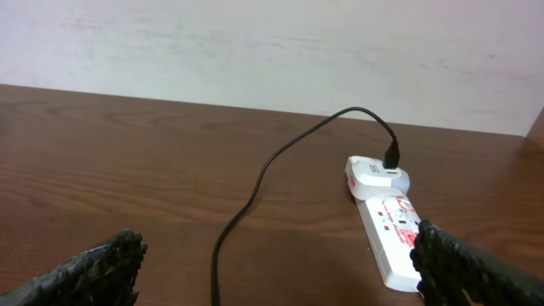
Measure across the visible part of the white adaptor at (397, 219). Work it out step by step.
Physical size ≈ 6.4 cm
Edges: (365, 230), (416, 213)
Apparent size = √((416 − 365)² + (230 − 213)²) = 54 px
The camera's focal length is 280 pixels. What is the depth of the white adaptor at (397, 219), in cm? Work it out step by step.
Depth = focal length × physical size ÷ apparent size = 280 × 6.4 ÷ 54 = 33.2 cm
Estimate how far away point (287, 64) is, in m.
0.57
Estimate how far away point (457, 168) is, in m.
0.47
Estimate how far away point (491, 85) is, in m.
0.57
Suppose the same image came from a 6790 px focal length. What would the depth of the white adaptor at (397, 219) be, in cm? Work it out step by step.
Depth = focal length × physical size ÷ apparent size = 6790 × 6.4 ÷ 54 = 804.7 cm
